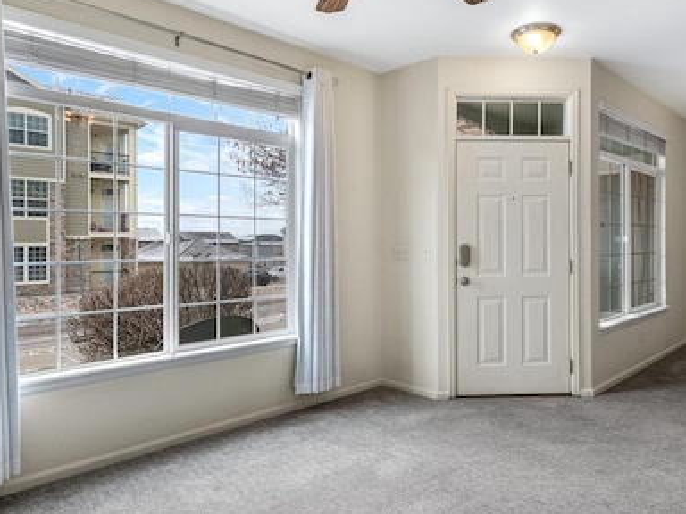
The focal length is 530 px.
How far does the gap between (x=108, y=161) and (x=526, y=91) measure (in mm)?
2998

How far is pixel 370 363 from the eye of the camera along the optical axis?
14.9 ft

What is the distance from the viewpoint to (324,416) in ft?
12.6

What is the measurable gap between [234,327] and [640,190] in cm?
422

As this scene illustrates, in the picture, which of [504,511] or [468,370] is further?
[468,370]

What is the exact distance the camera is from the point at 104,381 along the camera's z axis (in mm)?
3158

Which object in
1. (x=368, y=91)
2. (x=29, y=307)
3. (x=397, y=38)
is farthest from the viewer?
(x=368, y=91)

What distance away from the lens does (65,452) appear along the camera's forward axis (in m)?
3.04

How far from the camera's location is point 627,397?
3970 millimetres

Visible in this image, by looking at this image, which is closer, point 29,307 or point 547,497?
point 547,497

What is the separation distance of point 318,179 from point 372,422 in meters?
1.76

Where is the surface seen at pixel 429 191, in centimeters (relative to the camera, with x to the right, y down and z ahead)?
(71, -53, 421)

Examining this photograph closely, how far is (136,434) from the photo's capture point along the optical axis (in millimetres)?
3289

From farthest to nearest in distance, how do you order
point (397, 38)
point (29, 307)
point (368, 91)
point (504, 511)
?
1. point (368, 91)
2. point (397, 38)
3. point (29, 307)
4. point (504, 511)

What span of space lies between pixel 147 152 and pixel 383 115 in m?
2.01

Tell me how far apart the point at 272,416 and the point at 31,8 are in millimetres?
2798

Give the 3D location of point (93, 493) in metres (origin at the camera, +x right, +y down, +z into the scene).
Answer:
(-1.20, 1.15, 2.82)

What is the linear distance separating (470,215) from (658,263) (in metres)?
2.81

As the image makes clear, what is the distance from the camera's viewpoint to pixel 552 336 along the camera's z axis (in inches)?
161

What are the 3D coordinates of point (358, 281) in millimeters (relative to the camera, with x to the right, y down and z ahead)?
(143, 195, 4419)

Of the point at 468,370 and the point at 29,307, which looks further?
the point at 468,370

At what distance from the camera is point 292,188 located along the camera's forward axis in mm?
4029

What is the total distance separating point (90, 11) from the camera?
10.0 feet
